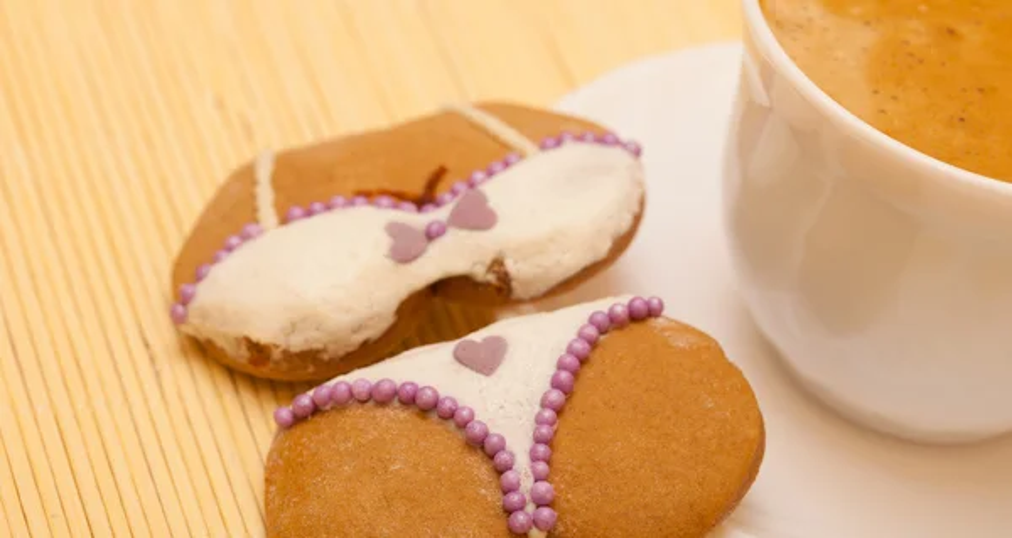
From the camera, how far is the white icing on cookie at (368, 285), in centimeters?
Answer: 25.5
